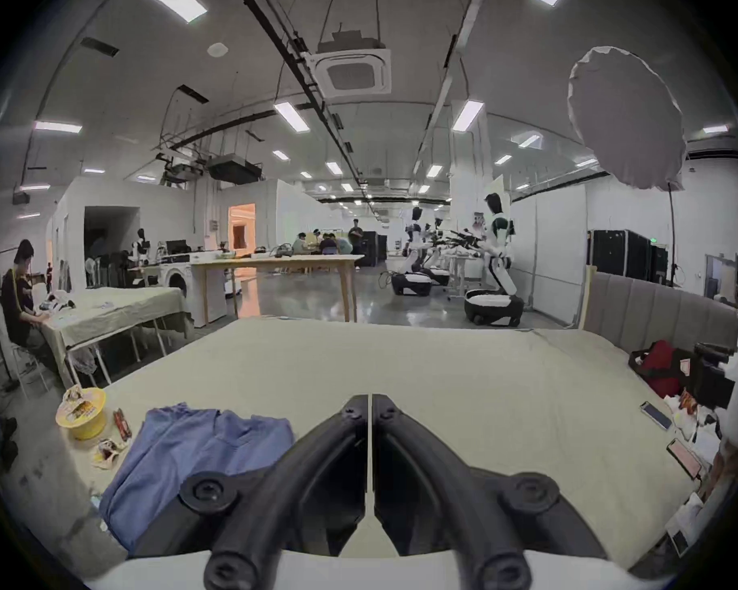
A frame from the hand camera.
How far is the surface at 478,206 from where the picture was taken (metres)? Approximately 5.266 m.
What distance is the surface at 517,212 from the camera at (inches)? Approximately 128.2 in.
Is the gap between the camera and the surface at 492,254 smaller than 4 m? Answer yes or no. Yes.
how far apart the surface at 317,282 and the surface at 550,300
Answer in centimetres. Approximately 489.4 cm.
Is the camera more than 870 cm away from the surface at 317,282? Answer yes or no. No.
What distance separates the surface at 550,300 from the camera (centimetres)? Approximately 253.1 cm.
